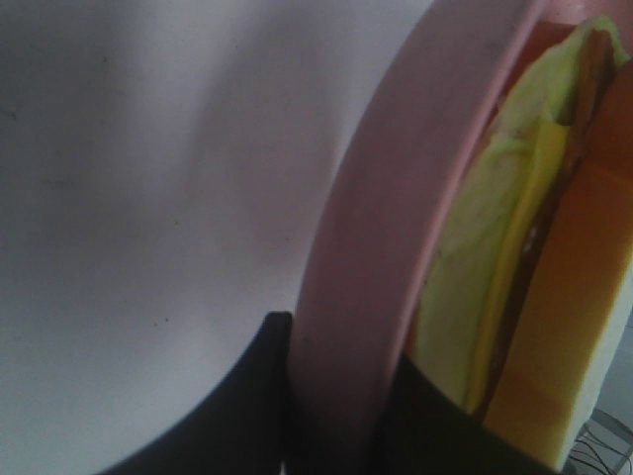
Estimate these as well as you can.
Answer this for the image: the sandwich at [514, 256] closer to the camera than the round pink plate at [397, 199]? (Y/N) N
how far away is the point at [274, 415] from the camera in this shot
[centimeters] Close to 8.0 cm.
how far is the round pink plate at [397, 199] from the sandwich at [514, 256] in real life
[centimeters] approx 6.9 cm
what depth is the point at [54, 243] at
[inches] That's 5.9 in.
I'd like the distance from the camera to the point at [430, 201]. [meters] Its depth is about 0.068 m.
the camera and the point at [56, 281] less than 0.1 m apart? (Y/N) N
